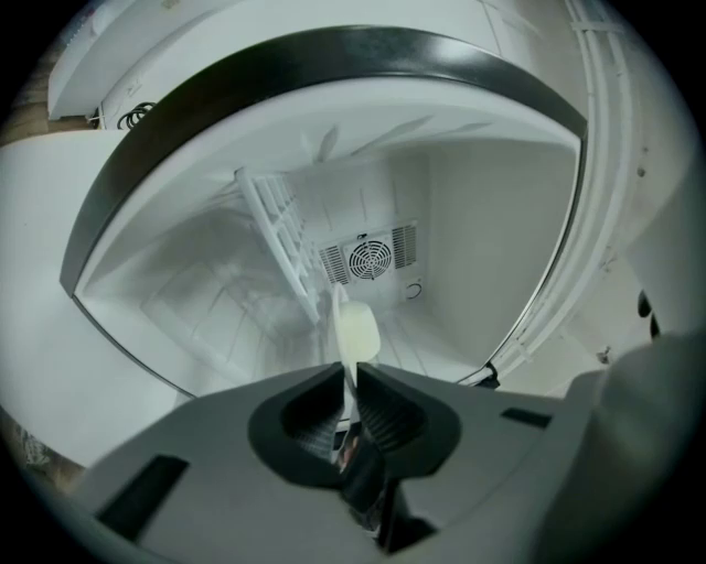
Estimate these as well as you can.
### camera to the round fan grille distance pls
~294 mm

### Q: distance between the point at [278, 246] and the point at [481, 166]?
~227 mm

